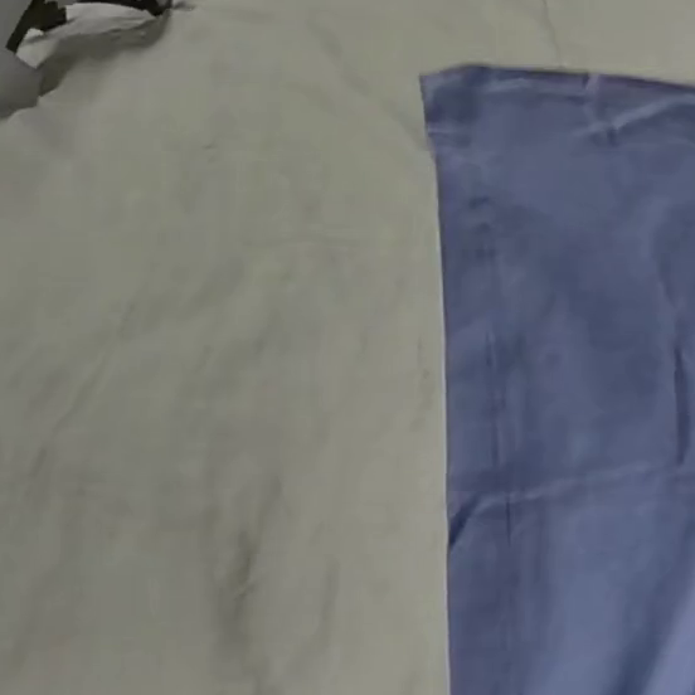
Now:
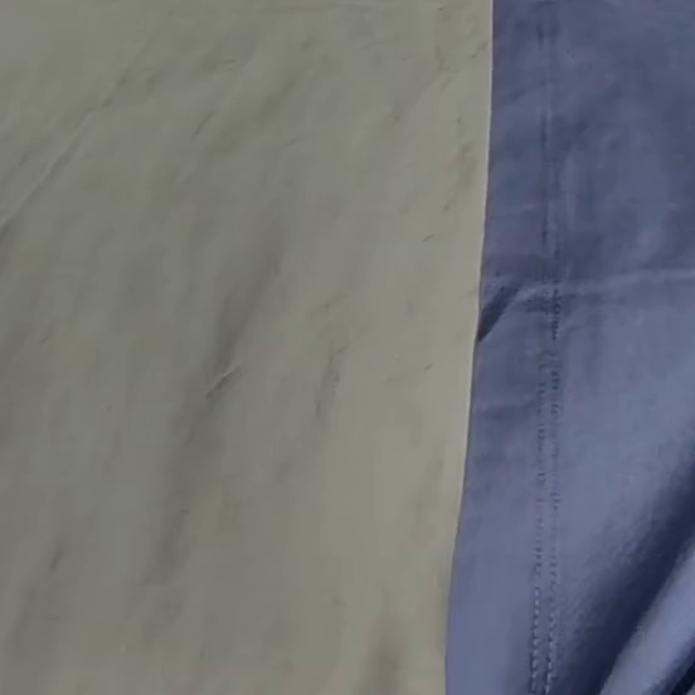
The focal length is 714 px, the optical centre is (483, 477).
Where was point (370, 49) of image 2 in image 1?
[339, 280]
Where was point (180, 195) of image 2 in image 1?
[194, 427]
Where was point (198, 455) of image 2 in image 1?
[232, 649]
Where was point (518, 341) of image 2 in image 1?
[480, 548]
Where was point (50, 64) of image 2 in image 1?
[63, 292]
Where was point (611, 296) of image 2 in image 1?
[548, 496]
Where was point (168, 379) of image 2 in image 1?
[202, 588]
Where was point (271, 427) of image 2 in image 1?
[288, 625]
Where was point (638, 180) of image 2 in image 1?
[567, 390]
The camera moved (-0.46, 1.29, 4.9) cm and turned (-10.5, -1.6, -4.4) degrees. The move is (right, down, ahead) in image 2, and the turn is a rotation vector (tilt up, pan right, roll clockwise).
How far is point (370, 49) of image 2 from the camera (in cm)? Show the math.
Match in image 1: (339, 280)
Lens distortion: too large to triangulate
Depth by eye ~ 22.4 cm
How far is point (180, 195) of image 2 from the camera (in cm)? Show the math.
Match in image 1: (194, 427)
Lens distortion: too large to triangulate
Depth by eye ~ 18.8 cm
